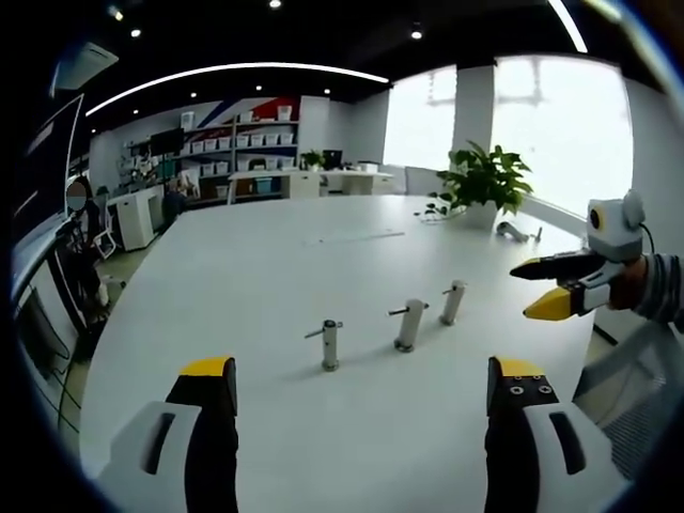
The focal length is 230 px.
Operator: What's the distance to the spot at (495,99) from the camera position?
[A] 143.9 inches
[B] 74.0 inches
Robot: B
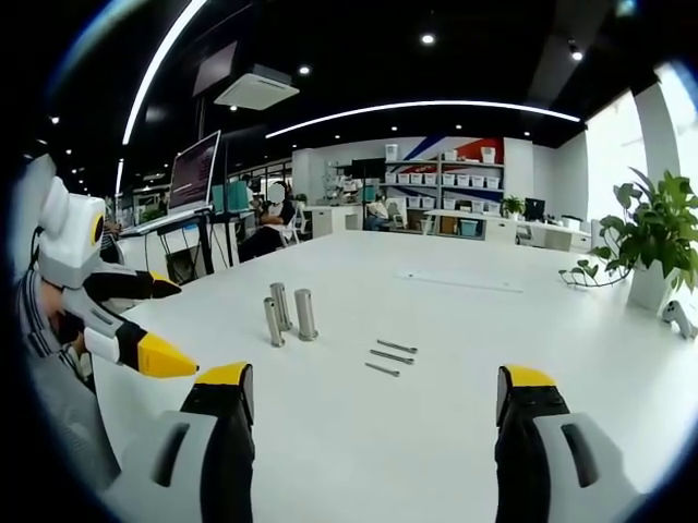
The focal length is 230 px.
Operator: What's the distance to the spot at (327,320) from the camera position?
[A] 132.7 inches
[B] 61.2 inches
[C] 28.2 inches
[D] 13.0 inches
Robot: D
